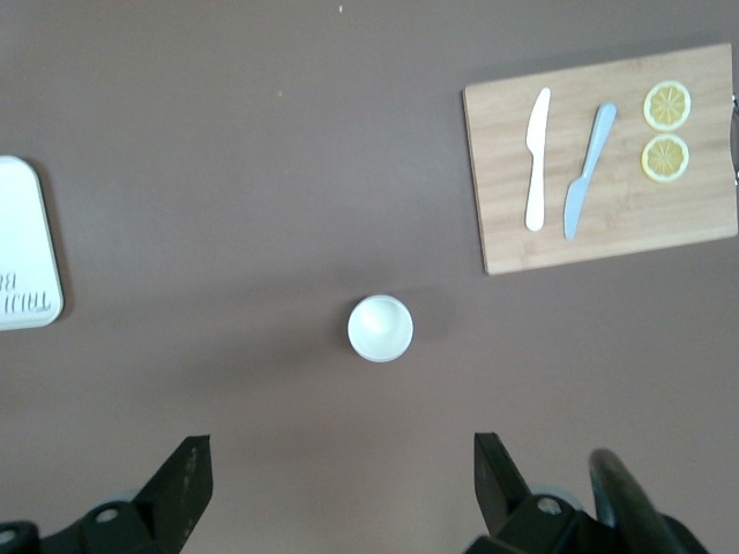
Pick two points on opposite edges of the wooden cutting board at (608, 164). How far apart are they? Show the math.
Real size ≈ 24.1 cm
Edges: (593, 66), (623, 253)
Apparent size = √((623 - 593)² + (253 - 66)²) = 189 px
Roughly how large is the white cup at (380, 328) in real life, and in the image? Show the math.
Real size ≈ 8.0 cm
Edges: (348, 328), (412, 328)
Apparent size = 412 - 348 = 64 px
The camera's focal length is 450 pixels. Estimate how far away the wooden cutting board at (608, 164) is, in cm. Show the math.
Distance from the camera = focal length · real size / apparent size = 450 · 24.1 / 189 = 57.4 cm
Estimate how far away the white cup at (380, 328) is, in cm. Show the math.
Distance from the camera = focal length · real size / apparent size = 450 · 8.0 / 64 = 56.2 cm
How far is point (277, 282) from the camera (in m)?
0.598
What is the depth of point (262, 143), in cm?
57.4
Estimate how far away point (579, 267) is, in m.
0.596
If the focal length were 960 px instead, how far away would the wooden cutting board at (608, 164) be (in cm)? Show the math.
Distance from the camera = focal length · real size / apparent size = 960 · 24.1 / 189 = 122.4 cm
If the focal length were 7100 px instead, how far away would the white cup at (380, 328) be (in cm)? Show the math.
Distance from the camera = focal length · real size / apparent size = 7100 · 8.0 / 64 = 887.5 cm
